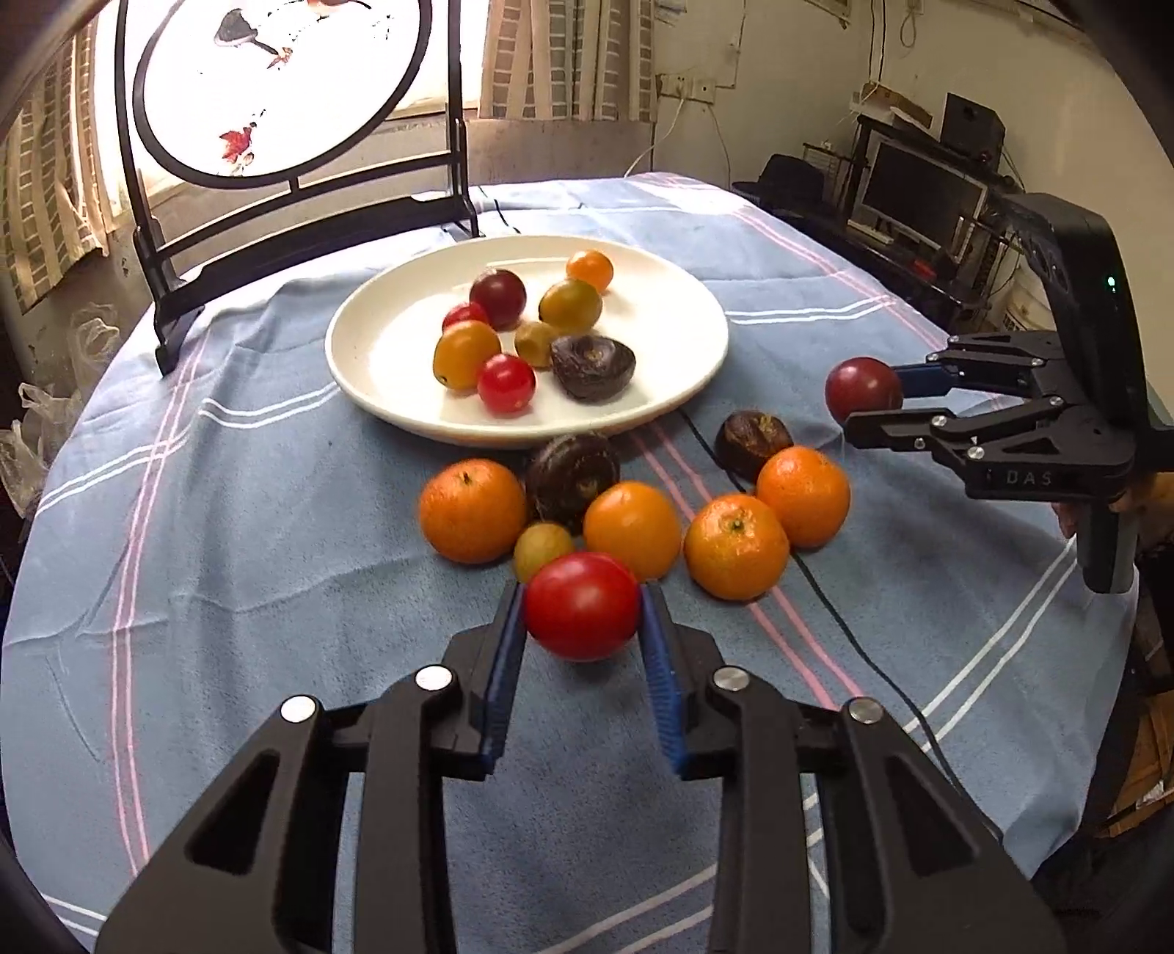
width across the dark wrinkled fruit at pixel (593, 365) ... 4.3 centimeters
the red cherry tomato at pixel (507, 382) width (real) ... 3.0 centimeters
